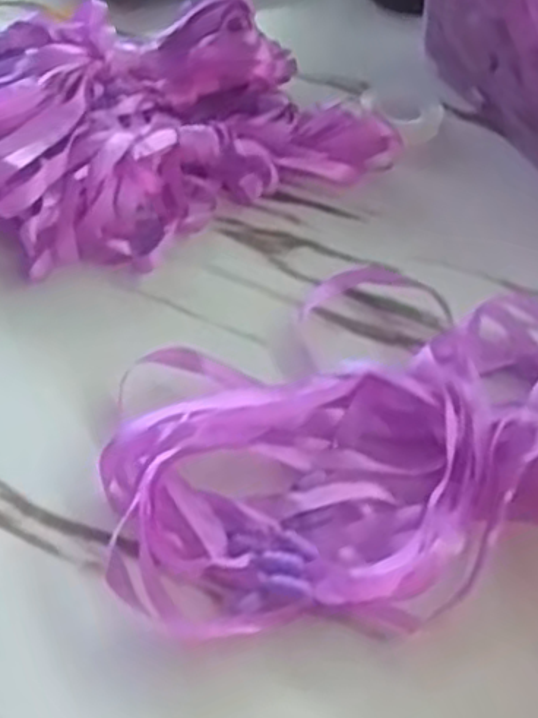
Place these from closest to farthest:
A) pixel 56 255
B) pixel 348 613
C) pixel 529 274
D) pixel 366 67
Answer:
pixel 348 613, pixel 56 255, pixel 529 274, pixel 366 67

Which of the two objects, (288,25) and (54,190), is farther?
(288,25)

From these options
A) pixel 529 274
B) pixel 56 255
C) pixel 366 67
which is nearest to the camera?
pixel 56 255

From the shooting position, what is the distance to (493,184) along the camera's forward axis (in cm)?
52.6

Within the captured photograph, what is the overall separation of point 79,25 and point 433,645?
1.148ft

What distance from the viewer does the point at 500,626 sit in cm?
36.5

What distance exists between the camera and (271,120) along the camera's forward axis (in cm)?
50.0

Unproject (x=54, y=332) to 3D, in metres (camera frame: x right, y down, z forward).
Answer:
(-0.100, -0.013, 0.428)

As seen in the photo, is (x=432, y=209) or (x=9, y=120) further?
(x=432, y=209)

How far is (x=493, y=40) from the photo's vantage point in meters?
0.53

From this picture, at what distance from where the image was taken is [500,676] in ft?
1.16

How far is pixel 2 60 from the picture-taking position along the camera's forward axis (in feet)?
1.55

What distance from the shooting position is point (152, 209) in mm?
463

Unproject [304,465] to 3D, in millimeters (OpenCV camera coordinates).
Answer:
(13, 41, 391)

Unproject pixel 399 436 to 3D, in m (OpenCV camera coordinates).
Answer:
(0.053, 0.030, 0.408)

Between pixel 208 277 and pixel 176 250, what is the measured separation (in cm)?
2.2

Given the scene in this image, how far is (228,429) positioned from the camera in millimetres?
388

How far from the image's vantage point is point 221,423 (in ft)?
1.27

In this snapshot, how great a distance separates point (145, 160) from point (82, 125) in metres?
0.04

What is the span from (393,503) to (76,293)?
0.562 ft

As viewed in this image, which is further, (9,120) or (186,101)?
(186,101)

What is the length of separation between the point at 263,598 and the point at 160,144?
0.23m

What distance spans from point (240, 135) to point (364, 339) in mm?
132
